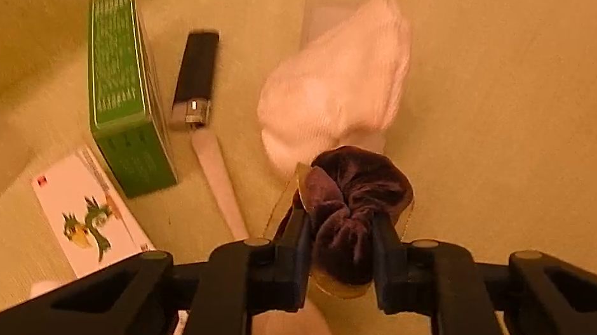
> how far is the green carton located at (125, 91) from the yellow-green plush cover located at (516, 117) in real life
Answer in meters. Leave out the unit.
0.226
> will need to grip the white knitted sock, how wide is it
Answer in meters. Leave out the unit.
0.087
> The yellow-green plush cover vs the white knitted sock, which is nearer the lens?
white knitted sock
